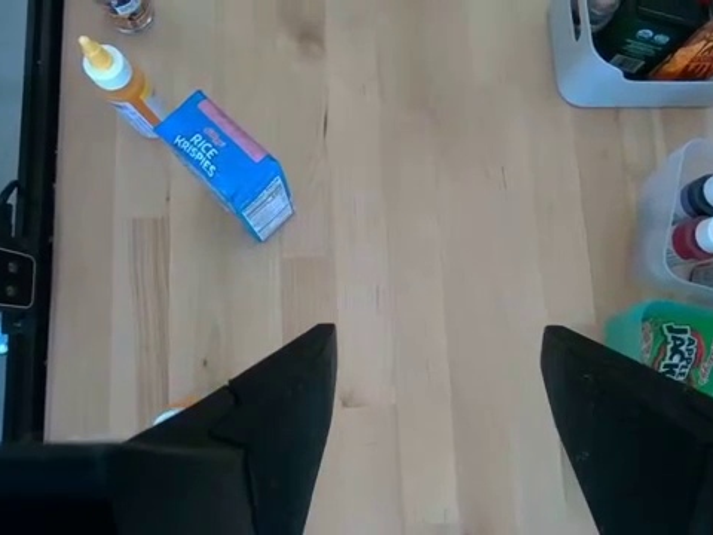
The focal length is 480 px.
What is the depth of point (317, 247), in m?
0.426
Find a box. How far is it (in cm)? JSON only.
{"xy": [230, 162], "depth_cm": 30.3}
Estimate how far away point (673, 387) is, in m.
0.074
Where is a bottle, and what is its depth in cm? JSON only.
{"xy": [115, 75], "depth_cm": 33.7}
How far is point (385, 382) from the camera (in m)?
0.414
